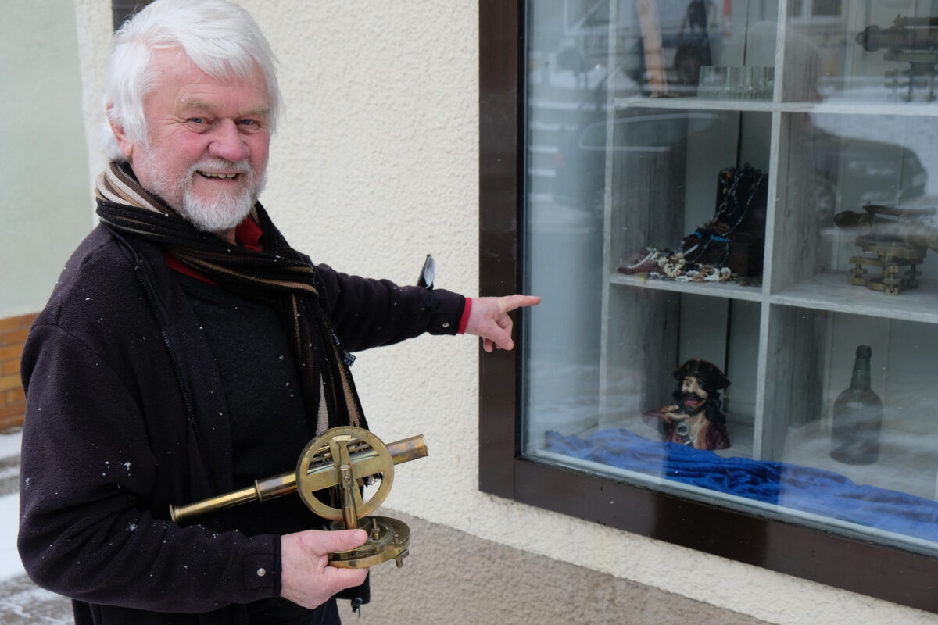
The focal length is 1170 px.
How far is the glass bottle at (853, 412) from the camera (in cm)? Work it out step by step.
Edges: (862, 345), (853, 465)
True span ≈ 23.8 cm
Span in pixels = √((862 − 853)² + (465 − 345)²) = 120 px
Depth = focal length × true span / span in pixels = 1170 × 23.8 / 120 = 232.1 cm
